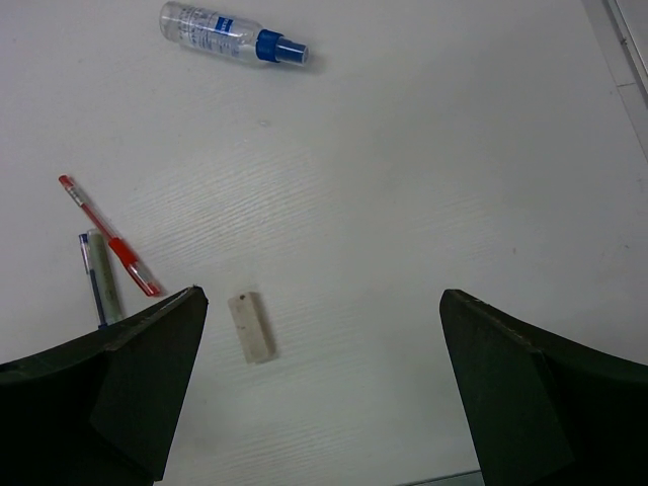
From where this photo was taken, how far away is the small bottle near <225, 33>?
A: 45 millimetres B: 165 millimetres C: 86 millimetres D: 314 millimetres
D
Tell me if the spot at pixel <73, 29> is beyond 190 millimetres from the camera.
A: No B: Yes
B
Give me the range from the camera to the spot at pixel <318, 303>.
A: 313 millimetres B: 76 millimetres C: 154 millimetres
A
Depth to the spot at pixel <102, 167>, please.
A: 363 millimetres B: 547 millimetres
A
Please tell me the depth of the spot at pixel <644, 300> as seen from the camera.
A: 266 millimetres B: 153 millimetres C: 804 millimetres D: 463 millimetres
A
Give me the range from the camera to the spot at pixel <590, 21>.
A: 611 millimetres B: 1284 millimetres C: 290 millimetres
C
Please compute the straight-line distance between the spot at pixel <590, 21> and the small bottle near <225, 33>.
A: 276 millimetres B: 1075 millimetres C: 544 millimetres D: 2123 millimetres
A
